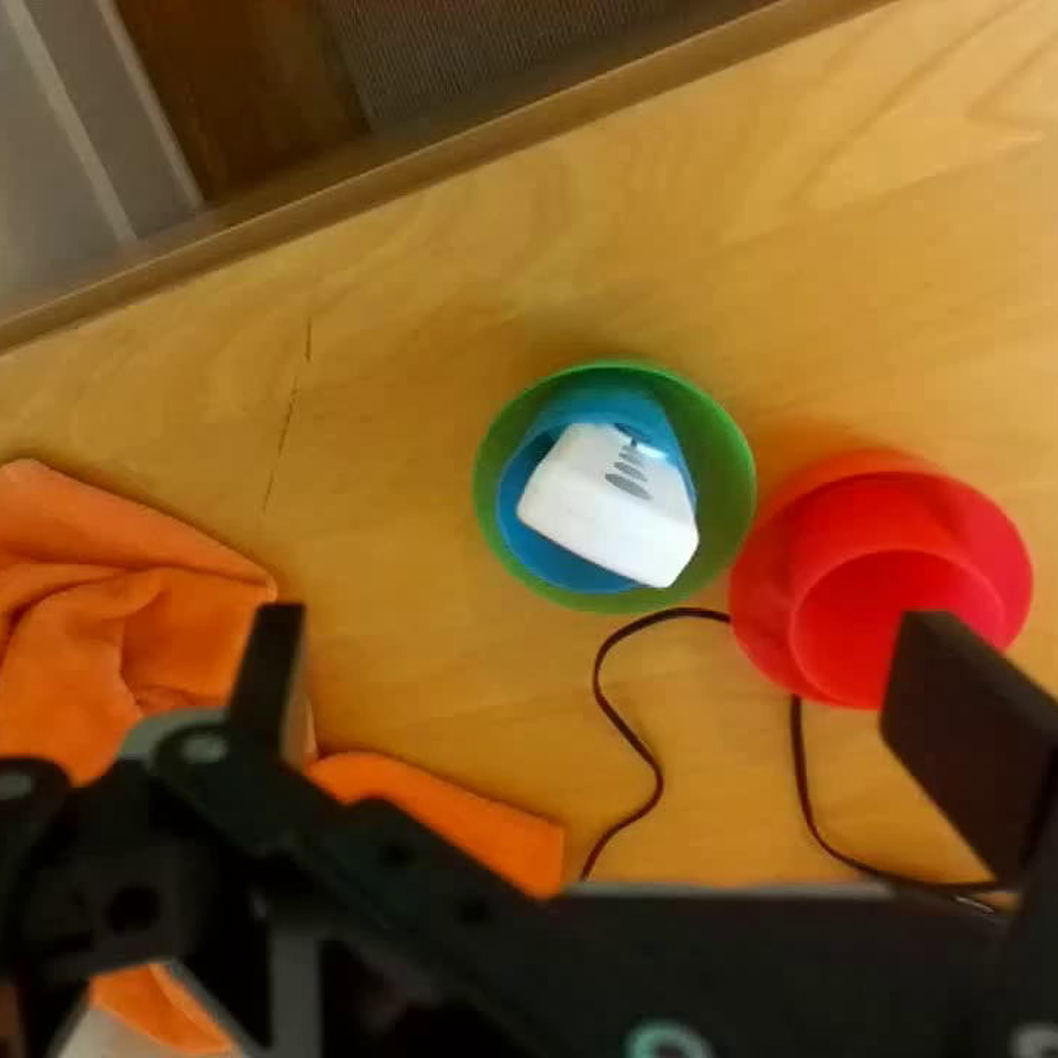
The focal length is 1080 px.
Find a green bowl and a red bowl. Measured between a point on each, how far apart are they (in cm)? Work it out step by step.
Green bowl: pixel (725, 485), depth ≈ 43.9 cm
Red bowl: pixel (764, 604), depth ≈ 44.9 cm
Gap across the image ≈ 5.3 cm
Depth gap = 44.9 − 43.9 = 1.0 cm
Distance = √(gap across the image² + depth gap²) = √(5.3² + 1.0²) = 5.4 cm
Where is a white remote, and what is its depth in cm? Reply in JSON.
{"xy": [612, 507], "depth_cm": 36.8}
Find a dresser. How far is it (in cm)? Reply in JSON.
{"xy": [911, 296], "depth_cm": 43.7}
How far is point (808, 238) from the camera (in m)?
0.435
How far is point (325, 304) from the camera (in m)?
0.496
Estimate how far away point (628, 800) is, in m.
0.596
